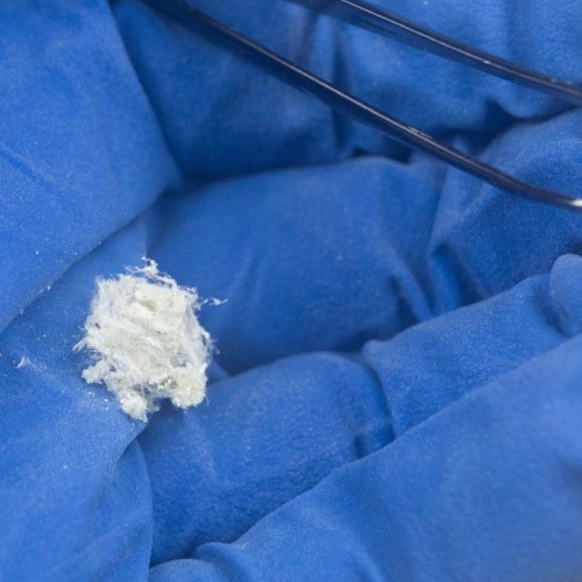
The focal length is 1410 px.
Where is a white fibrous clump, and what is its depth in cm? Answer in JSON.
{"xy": [146, 341], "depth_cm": 16.6}
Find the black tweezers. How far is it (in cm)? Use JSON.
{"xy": [346, 11], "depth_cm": 17.6}
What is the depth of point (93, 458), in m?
0.157
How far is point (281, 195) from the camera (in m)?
0.188
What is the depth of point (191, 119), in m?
0.188
